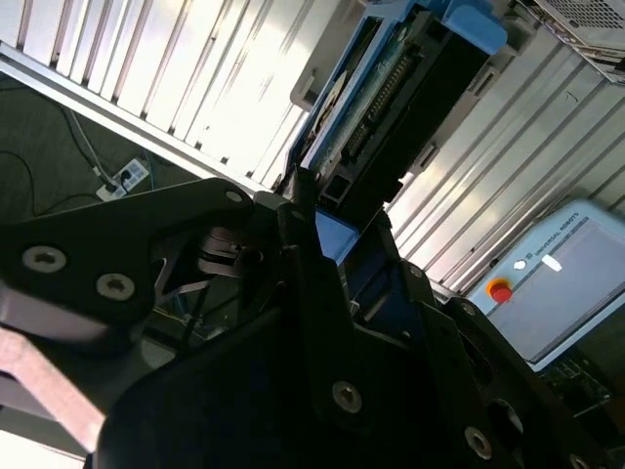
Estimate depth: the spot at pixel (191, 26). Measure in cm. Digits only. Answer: 46
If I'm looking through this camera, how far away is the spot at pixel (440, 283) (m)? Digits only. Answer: 0.65
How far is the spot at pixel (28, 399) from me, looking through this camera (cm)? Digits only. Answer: 7
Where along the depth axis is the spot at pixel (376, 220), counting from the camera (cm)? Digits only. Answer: 14
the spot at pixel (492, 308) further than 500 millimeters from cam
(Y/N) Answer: Y
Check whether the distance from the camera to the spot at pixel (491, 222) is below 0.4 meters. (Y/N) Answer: N
